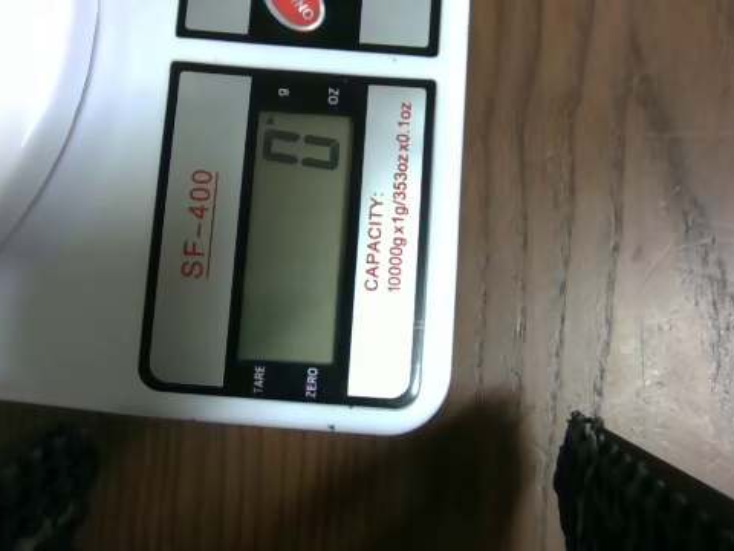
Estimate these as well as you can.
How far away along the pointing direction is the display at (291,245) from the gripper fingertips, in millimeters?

roughly 24 mm

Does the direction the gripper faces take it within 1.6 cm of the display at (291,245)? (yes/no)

no

